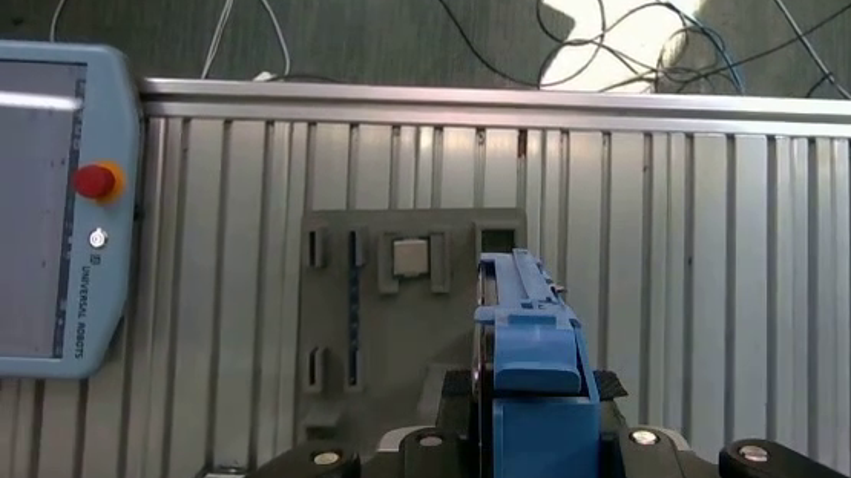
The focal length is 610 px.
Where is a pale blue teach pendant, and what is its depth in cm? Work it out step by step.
Location: (54, 233)
Edges: (72, 43), (72, 379)
Size in the image = 379 - 43 = 336 px
Actual size ~ 29.7 cm
Depth = focal length * actual size / size in the image = 610 * 29.7 / 336 = 53.9 cm
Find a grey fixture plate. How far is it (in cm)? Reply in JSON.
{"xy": [368, 317], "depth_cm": 55.5}
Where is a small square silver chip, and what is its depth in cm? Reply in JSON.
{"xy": [408, 256], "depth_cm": 55.1}
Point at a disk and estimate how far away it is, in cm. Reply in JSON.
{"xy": [535, 362], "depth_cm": 12.4}
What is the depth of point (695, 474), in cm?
11.0
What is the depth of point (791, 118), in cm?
58.3
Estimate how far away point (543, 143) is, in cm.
58.0
